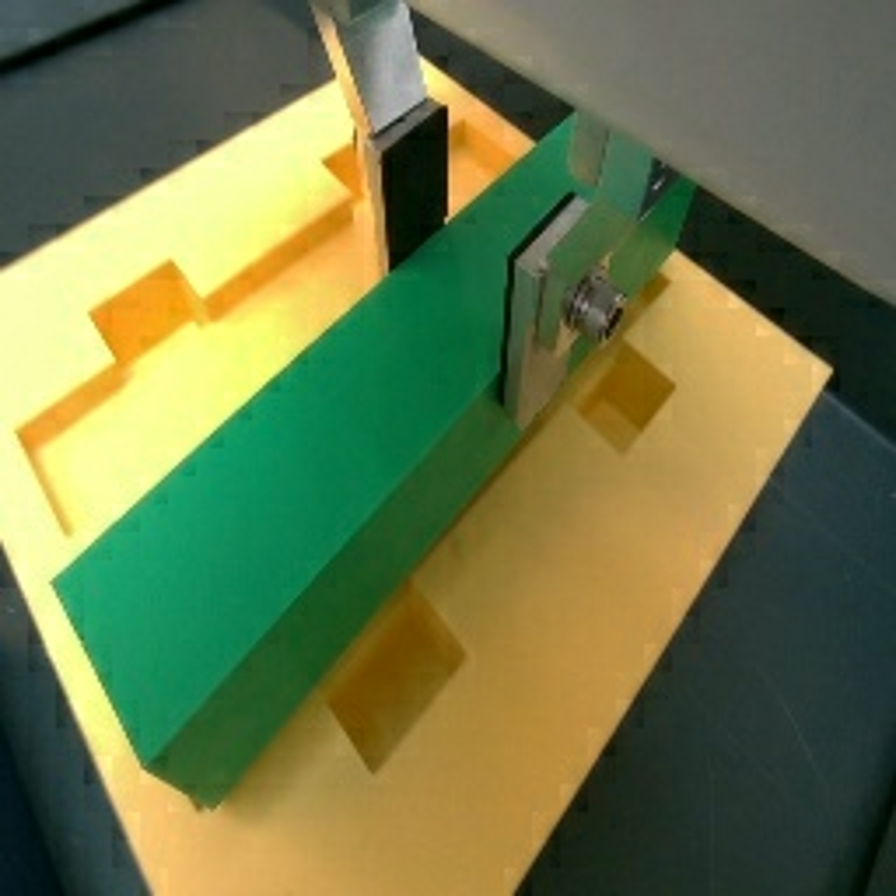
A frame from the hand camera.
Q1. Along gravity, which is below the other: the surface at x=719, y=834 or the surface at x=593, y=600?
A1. The surface at x=719, y=834.

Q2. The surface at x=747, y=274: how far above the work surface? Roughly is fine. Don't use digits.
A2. Two centimetres.

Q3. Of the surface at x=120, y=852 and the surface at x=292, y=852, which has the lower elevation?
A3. The surface at x=120, y=852.

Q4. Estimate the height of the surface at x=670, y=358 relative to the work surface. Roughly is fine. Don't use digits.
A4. Five centimetres.

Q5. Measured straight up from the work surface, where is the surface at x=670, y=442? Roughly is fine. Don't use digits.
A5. Five centimetres.

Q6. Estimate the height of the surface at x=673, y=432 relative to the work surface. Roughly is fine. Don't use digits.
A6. Five centimetres.

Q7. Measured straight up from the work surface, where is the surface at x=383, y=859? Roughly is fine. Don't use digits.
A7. Five centimetres.

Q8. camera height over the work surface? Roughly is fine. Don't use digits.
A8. Nineteen centimetres.

